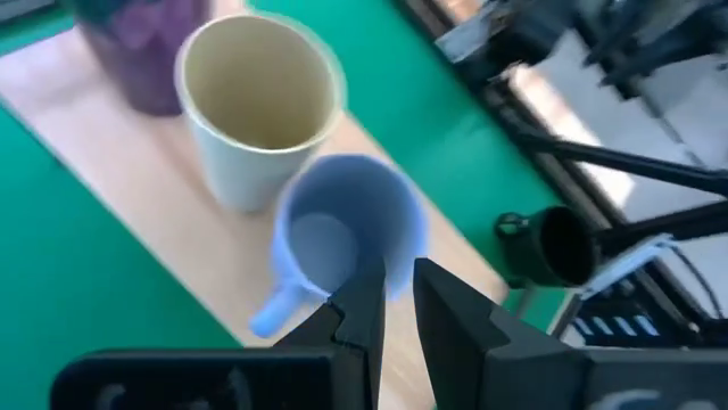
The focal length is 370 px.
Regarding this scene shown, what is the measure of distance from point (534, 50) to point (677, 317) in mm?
531

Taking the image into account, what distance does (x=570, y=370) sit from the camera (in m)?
0.039

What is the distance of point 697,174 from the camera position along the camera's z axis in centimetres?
46.8

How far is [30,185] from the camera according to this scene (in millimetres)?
360

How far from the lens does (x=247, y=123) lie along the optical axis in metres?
0.241

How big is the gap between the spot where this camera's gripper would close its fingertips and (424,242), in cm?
11.1

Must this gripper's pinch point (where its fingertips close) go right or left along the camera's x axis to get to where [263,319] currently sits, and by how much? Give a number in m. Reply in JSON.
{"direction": "left", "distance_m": 0.065}

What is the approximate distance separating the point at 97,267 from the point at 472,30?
0.633m

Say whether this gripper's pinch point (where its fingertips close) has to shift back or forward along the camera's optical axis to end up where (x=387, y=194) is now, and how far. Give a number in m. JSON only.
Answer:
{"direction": "forward", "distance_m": 0.126}

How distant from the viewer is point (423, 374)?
0.974 feet

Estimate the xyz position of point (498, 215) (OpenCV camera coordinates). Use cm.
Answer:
(20.2, 1.0, 56.5)

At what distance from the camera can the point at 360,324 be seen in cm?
6.6

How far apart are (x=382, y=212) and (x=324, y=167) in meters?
0.056

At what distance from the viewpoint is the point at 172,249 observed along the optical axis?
0.836ft

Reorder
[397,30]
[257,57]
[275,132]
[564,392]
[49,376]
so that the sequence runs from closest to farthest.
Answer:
[564,392]
[257,57]
[275,132]
[49,376]
[397,30]

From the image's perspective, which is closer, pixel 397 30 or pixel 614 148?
pixel 397 30

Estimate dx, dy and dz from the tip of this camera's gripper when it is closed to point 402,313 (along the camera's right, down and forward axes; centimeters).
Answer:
(1.9, 6.7, 19.5)

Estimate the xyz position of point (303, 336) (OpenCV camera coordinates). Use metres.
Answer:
(-0.011, 0.021, 0.062)

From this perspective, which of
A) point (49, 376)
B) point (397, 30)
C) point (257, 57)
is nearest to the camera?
point (257, 57)

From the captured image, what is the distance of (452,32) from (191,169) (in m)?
0.510

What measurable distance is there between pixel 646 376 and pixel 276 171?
176mm

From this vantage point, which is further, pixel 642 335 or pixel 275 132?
pixel 642 335

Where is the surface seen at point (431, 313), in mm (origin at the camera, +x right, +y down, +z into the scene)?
(15, 25, 87)

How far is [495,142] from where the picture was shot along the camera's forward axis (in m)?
0.609

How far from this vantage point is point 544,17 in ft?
1.551

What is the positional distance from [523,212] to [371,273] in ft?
1.816

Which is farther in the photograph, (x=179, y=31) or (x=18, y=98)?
(x=18, y=98)
